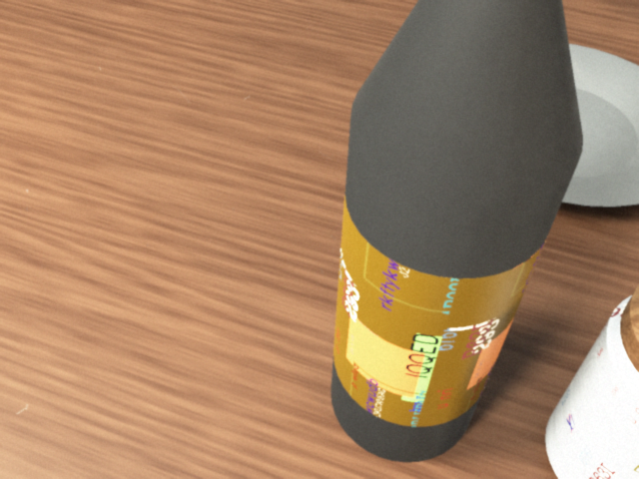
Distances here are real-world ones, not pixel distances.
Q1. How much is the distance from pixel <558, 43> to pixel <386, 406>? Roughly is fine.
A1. About 18cm.

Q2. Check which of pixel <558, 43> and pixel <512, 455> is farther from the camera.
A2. Pixel <512, 455>.

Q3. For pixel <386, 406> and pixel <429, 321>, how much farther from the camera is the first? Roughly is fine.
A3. About 6cm.

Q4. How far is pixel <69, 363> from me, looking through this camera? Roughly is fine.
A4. About 37cm.

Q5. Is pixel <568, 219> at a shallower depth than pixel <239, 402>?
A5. No.

